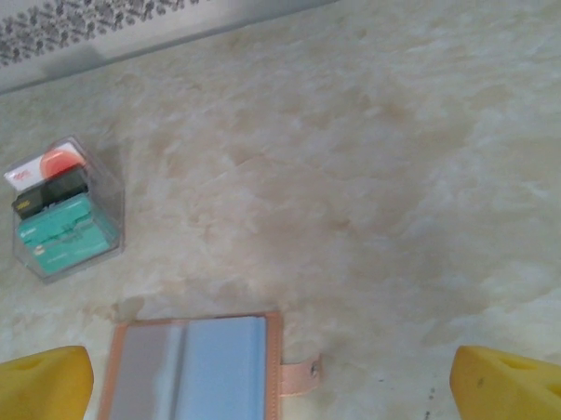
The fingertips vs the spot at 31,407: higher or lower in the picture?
higher
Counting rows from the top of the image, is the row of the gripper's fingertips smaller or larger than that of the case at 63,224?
larger
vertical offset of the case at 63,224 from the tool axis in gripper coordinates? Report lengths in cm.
9.2 centimeters down
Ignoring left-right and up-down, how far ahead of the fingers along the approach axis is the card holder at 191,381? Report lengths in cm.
13.5 centimeters
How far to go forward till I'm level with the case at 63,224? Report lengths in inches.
11.0 inches
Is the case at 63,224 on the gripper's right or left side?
left
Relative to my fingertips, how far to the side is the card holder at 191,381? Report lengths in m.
0.062 meters to the left
